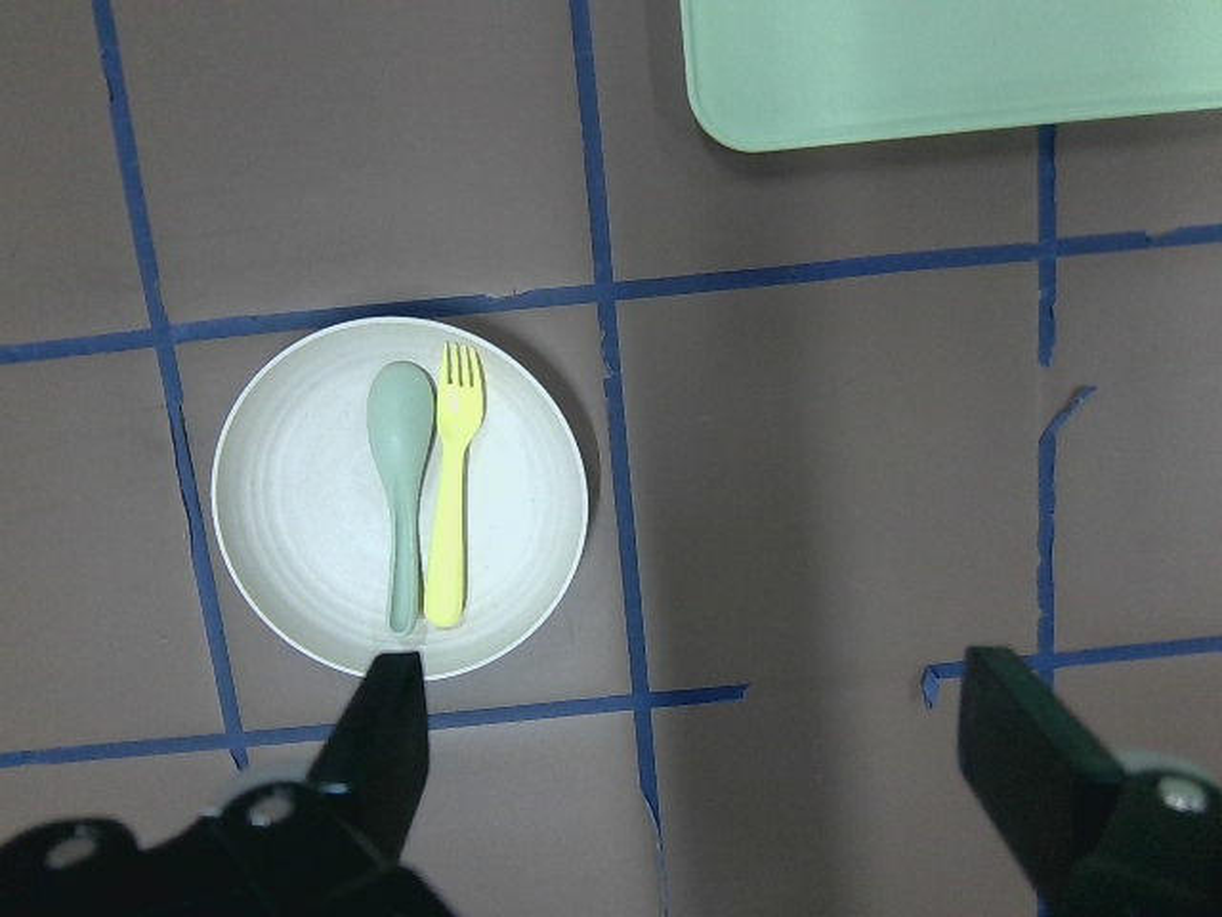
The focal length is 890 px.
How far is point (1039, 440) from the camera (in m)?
0.508
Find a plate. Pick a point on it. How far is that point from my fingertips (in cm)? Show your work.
Where the fingertips would meet: pixel (690, 672), depth ≈ 15.9 cm
Plate: pixel (298, 501), depth ≈ 50.5 cm
Ahead = object depth - fingertip depth = 50.5 - 15.9 = 34.6 cm
Right of the fingertips ≈ -19.7 cm
Down from the fingertips ≈ -1.3 cm
Distance = √(ahead² + right² + down²) = √(34.6² + (-19.7)² + (-1.3)²) = 39.8 cm
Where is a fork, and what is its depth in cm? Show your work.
Location: (461, 386)
Opposite edges: (446, 627), (464, 347)
Apparent size = √((464 - 446)² + (627 - 347)²) = 281 px
True size ≈ 15.8 cm
Depth = focal length × true size / apparent size = 890 × 15.8 / 281 = 50.0 cm
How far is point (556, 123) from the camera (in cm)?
47.1
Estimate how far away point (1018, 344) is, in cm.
49.8
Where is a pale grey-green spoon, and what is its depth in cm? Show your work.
Location: (401, 409)
Opposite edges: (400, 362), (400, 631)
Apparent size = 631 - 362 = 269 px
True size ≈ 15.1 cm
Depth = focal length × true size / apparent size = 890 × 15.1 / 269 = 50.0 cm
